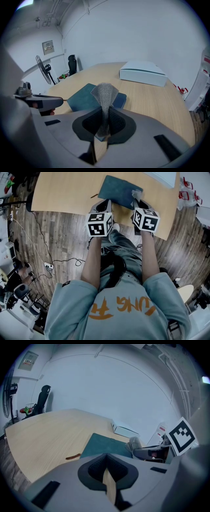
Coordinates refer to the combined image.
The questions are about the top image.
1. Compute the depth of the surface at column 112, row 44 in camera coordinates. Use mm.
737 mm
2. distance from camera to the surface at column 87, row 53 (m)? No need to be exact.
1.13 m
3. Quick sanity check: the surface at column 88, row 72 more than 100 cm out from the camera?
No
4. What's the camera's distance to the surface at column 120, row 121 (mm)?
62 mm
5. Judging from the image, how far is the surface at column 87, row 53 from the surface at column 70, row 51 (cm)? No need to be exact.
95 cm
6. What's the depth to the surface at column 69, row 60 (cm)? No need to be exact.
112 cm
